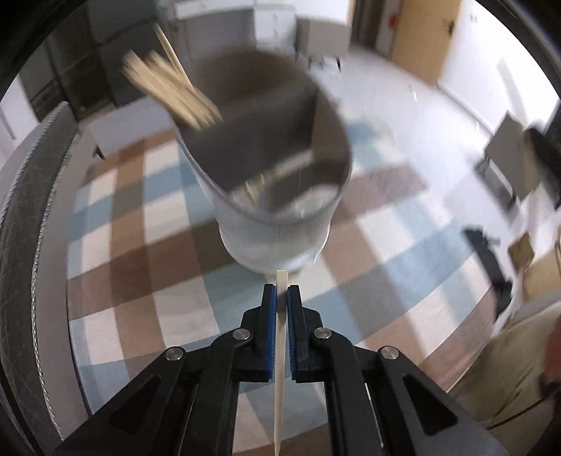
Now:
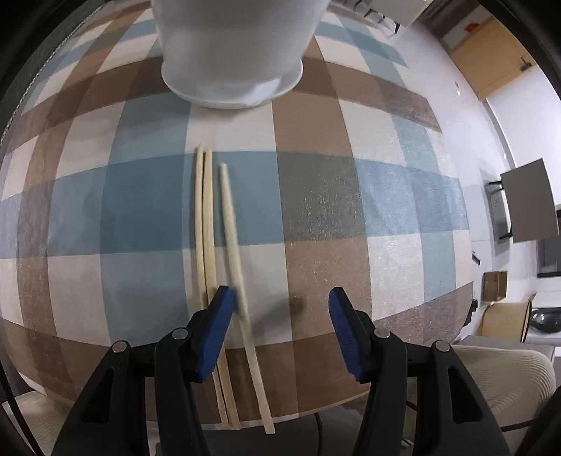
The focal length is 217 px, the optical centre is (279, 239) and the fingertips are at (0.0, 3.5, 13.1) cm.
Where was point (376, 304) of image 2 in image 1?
[426, 346]
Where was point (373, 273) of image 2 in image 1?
[419, 331]
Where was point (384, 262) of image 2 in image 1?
[423, 319]
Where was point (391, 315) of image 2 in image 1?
[436, 348]
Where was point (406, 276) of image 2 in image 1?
[441, 318]
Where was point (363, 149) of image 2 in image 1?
[386, 252]
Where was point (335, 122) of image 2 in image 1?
[362, 241]
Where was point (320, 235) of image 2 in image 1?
[380, 326]
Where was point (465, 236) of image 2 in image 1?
[471, 261]
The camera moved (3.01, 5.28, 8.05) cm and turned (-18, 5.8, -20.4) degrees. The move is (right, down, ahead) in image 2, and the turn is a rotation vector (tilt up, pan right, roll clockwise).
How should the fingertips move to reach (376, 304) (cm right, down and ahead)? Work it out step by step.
In image 1: (426, 346)
Lens distortion: too large to triangulate
Estimated depth ≈ 14.0 cm
Right of the camera ≈ 7.0 cm
Down from the camera ≈ 4.7 cm
Offset = (right, down, depth) − fingertips = (7.0, 4.7, 14.0) − (0.0, 3.5, 13.1) = (7.0, 1.2, 0.9) cm
Is that point where the fingertips would close? no
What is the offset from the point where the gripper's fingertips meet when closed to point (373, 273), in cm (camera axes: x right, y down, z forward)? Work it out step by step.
In image 1: (419, 331)
Lens distortion: too large to triangulate
Estimated depth ≈ 14.2 cm
Right of the camera ≈ 6.7 cm
Down from the camera ≈ 2.4 cm
Offset = (right, down, depth) − fingertips = (6.7, 2.4, 14.2) − (0.0, 3.5, 13.1) = (6.7, -1.1, 1.1) cm
Is that point where the fingertips would close? no
